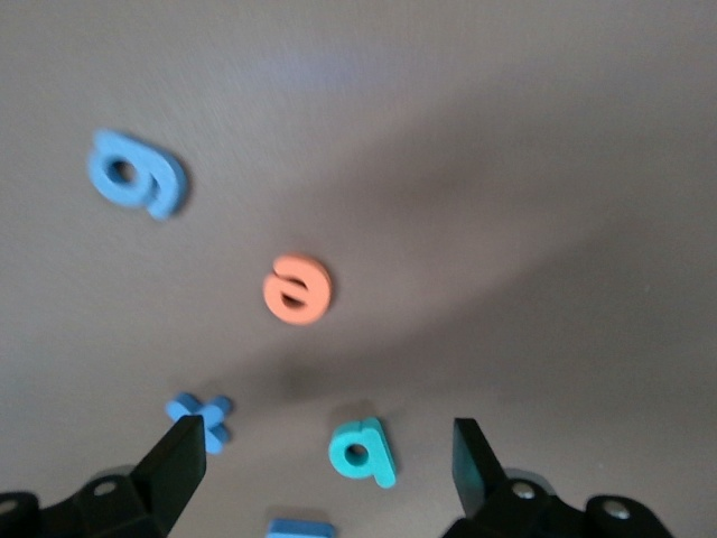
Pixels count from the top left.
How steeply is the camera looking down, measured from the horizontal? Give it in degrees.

74

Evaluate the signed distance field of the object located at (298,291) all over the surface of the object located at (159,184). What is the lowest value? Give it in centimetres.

4.0

